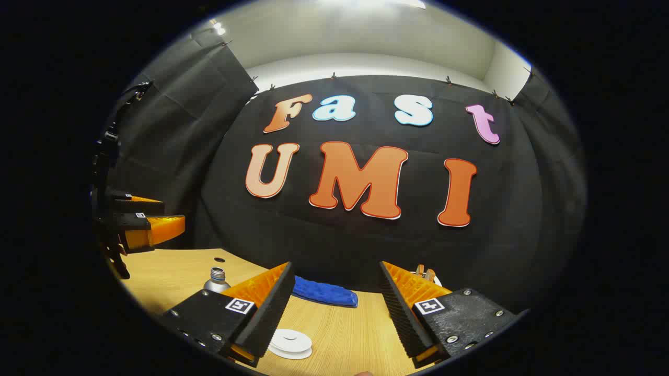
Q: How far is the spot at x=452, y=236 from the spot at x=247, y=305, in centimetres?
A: 67.9 centimetres
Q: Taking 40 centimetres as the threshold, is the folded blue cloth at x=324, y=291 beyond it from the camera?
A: yes
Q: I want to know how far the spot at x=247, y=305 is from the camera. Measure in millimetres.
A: 61 millimetres
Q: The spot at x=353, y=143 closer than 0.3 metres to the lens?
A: no
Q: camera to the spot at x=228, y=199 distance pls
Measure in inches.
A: 29.0 inches
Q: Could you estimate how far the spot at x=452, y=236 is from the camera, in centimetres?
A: 50.9 centimetres
